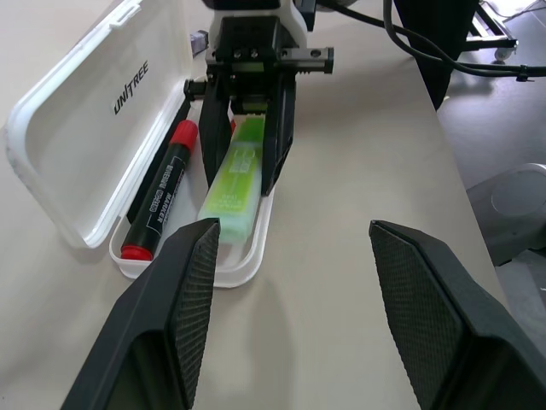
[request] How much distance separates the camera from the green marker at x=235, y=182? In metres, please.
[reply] Its depth is about 0.17 metres.
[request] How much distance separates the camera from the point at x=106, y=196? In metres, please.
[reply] Its depth is about 0.18 metres.
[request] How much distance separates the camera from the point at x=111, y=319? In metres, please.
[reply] Its depth is about 0.06 metres.
